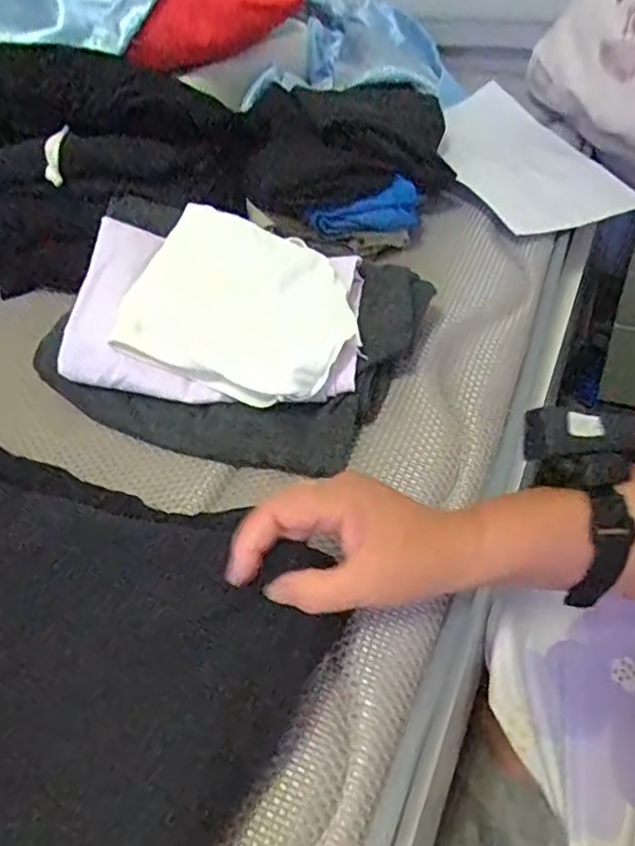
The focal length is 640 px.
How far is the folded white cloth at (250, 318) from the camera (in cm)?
48.2
